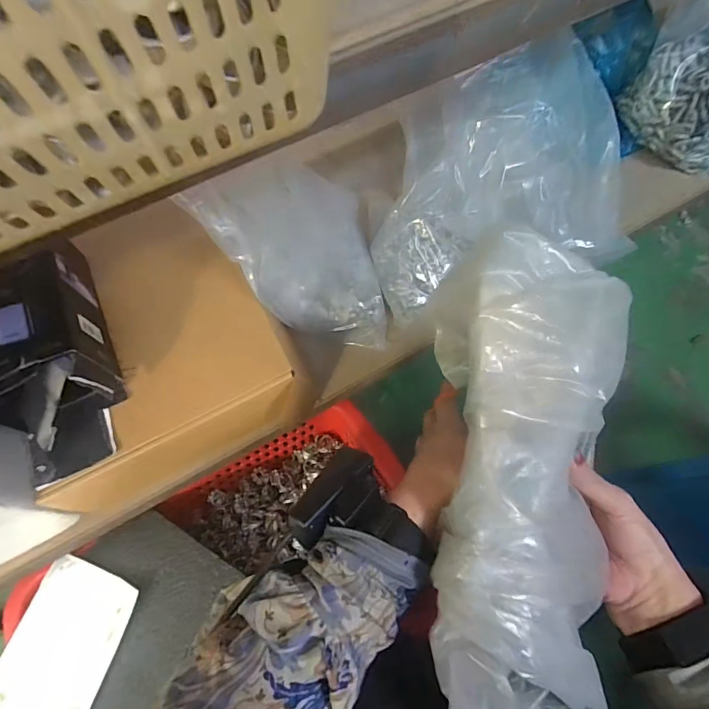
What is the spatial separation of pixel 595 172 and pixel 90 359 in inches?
24.67

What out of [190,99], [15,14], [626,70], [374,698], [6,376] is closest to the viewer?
[15,14]

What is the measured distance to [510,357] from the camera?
264 mm

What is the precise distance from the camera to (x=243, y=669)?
218 mm

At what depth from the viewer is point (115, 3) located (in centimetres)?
8.3

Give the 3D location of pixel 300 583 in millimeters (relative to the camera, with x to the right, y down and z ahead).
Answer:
(-31, 135, 251)

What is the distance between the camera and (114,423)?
424 mm

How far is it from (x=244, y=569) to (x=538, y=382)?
0.420m

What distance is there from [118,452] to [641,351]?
866 millimetres

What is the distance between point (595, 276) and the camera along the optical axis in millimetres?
283

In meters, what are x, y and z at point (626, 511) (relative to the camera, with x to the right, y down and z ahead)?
(0.191, 0.110, 0.289)

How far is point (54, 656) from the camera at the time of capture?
17.85 inches

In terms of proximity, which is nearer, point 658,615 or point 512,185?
point 658,615

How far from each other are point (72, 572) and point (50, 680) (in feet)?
0.323

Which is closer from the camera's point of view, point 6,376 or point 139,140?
point 139,140

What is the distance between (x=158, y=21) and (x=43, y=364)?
36.2 centimetres

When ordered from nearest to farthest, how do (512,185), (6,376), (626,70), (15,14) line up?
1. (15,14)
2. (6,376)
3. (512,185)
4. (626,70)

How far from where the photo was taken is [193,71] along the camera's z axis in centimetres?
10.3

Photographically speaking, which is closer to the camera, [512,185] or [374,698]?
[374,698]

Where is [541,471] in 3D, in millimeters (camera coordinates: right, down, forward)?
(113, 70, 250)

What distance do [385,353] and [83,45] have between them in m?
0.459

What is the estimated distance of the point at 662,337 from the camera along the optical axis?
0.747 m

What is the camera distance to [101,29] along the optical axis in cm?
8.6
